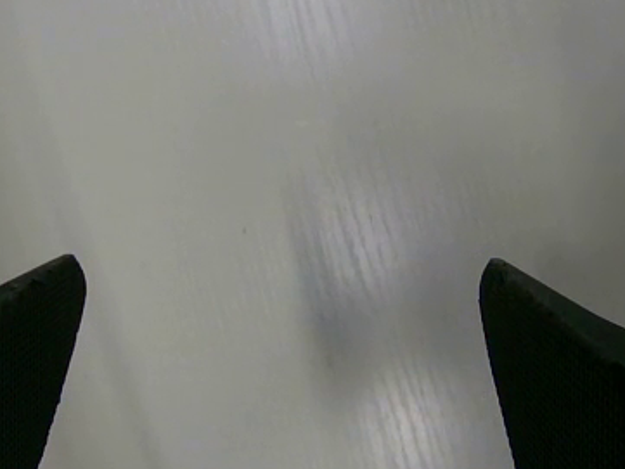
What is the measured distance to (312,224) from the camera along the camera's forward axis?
0.805 feet

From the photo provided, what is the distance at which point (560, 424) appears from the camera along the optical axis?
0.340ft

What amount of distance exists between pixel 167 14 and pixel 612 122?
0.505ft

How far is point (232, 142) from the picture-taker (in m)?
0.248

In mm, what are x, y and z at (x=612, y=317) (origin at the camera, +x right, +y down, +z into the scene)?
(92, 25, 212)

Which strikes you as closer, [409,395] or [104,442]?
[409,395]

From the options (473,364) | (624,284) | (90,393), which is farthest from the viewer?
(90,393)

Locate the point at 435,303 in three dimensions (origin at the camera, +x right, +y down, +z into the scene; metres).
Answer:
(0.042, 0.023, 0.236)

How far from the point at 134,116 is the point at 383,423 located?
152 mm

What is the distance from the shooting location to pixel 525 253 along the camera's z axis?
0.710ft

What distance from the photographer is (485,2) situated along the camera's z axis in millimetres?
194

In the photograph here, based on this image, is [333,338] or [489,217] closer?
[489,217]

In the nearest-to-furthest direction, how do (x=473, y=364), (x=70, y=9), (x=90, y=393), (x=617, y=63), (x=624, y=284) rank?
(x=617, y=63), (x=624, y=284), (x=473, y=364), (x=70, y=9), (x=90, y=393)

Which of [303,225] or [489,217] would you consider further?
[303,225]

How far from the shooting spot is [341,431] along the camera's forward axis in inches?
10.74

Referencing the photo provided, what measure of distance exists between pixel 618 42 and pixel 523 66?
2.6 centimetres

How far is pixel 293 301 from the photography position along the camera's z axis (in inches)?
10.27

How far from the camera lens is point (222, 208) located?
0.260 meters

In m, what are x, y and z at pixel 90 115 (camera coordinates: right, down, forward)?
(-0.090, -0.049, 0.272)

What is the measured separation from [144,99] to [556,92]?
0.491ft

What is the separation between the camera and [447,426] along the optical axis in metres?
0.251

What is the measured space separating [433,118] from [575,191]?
0.157ft

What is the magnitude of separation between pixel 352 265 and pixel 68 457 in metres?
0.208
